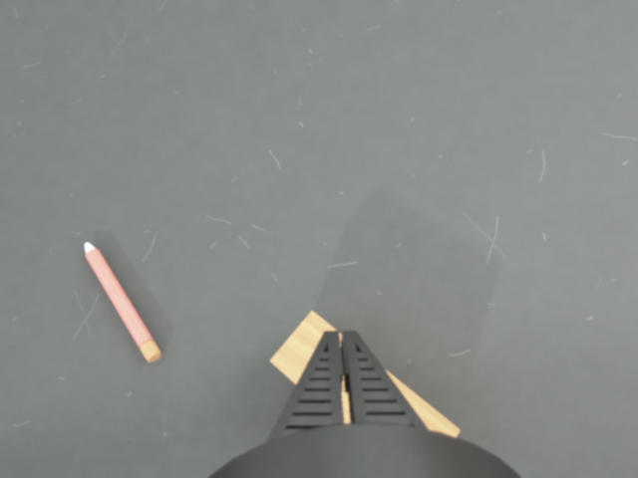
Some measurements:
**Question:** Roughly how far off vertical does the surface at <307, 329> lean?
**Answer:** About 90°.

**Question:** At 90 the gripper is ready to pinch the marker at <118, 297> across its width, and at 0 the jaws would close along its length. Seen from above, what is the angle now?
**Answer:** About 51°.

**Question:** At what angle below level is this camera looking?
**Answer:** About 62°.

